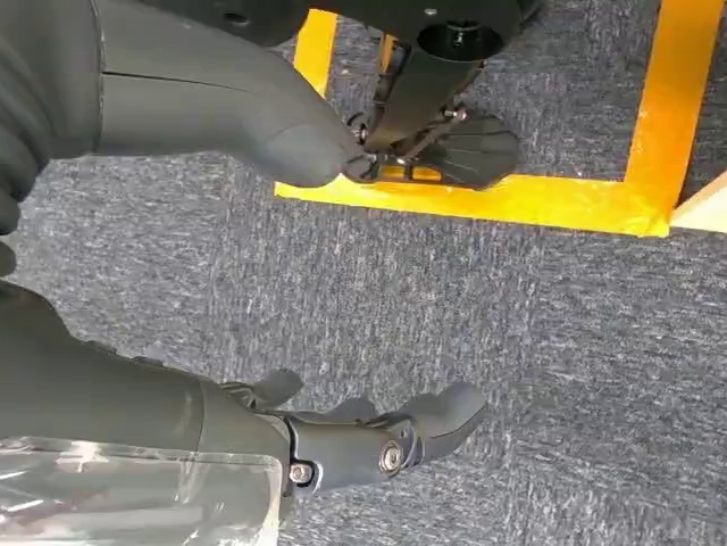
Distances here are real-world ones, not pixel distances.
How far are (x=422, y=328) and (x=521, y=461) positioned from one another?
0.218 meters

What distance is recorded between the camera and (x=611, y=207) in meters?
0.618

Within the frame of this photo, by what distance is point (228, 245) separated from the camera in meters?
0.814

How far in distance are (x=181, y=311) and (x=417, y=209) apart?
17.55 inches

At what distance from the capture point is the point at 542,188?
647 millimetres

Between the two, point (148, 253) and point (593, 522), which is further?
point (148, 253)

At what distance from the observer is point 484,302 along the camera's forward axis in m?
0.669

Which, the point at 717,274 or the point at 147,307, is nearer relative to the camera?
the point at 717,274

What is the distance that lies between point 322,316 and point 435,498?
306 millimetres

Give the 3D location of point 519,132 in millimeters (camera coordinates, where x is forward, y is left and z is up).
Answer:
(660, -208, 187)

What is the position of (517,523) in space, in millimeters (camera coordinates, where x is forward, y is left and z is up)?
(648, -203, -332)

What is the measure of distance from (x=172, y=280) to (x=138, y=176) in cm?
20.5

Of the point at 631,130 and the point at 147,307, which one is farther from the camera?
the point at 147,307

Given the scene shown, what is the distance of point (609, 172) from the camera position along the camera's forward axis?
24.43 inches

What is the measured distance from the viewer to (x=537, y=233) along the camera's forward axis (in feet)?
2.124

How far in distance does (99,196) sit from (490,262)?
727 millimetres

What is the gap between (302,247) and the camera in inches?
30.22

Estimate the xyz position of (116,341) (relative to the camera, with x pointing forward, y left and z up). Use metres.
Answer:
(0.896, 0.457, -0.127)

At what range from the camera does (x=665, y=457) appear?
1.934 ft

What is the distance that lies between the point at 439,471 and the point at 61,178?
88.2 cm

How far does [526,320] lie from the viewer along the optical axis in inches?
25.58
